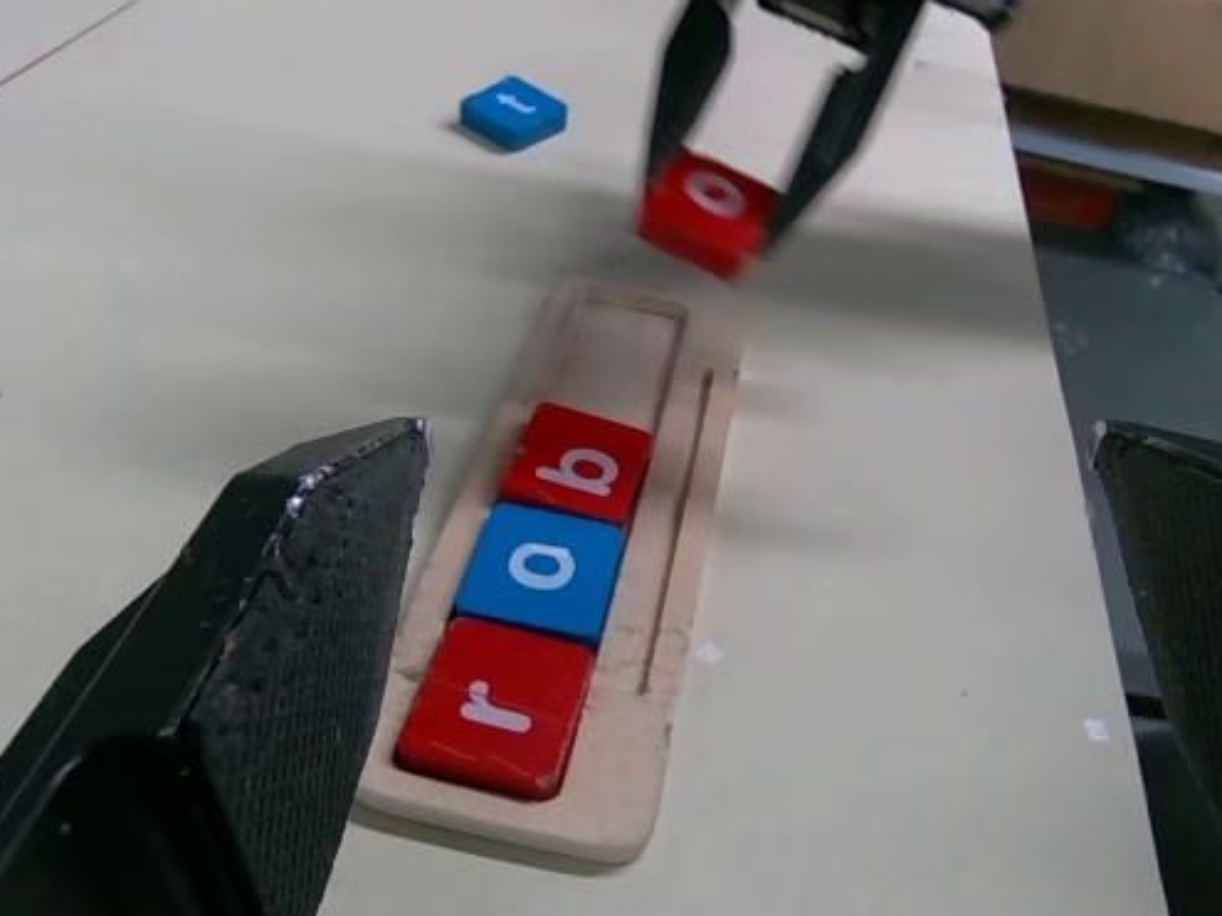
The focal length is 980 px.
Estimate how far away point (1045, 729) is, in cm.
22.6
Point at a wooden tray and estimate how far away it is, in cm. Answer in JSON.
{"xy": [628, 346], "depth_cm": 29.8}
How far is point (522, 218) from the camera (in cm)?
35.0
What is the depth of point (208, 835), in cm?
6.0
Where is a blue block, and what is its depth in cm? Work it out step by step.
Position in the image: (514, 114)
Edge pixels: (469, 135), (552, 96)
Size in the image = sqrt((552 - 469)**2 + (135 - 96)**2) = 92 px
True size ~ 3.8 cm
Distance from the camera = focal length * true size / size in the image = 980 * 3.8 / 92 = 40.5 cm
